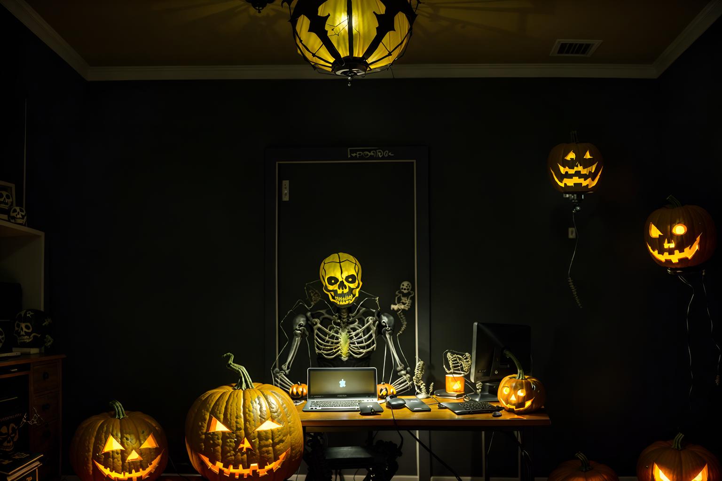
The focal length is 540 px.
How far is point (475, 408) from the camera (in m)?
2.947
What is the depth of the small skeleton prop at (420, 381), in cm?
337.7
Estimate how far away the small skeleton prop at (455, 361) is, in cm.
358.0
